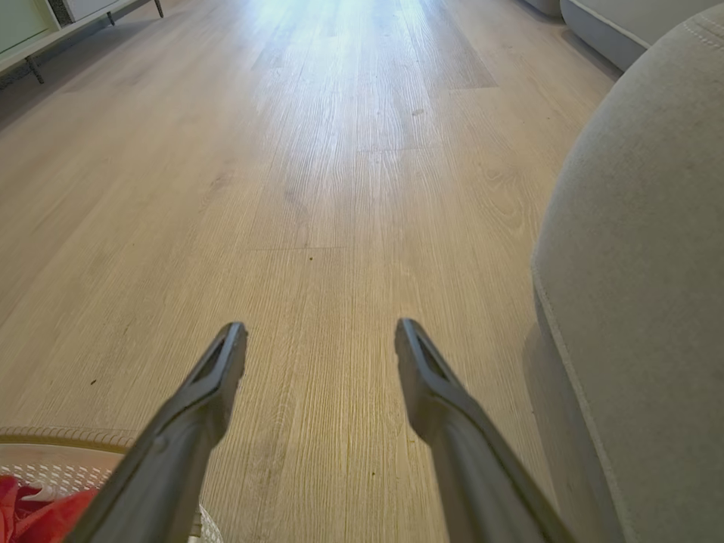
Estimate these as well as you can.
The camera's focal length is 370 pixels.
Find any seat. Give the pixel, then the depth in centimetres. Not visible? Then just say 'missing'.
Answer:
(681,265), 21.5 cm
